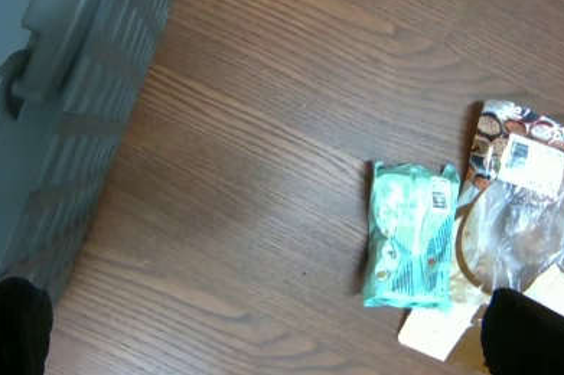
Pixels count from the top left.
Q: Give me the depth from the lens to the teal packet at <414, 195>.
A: 389 millimeters
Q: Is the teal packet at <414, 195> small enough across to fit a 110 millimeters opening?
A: yes
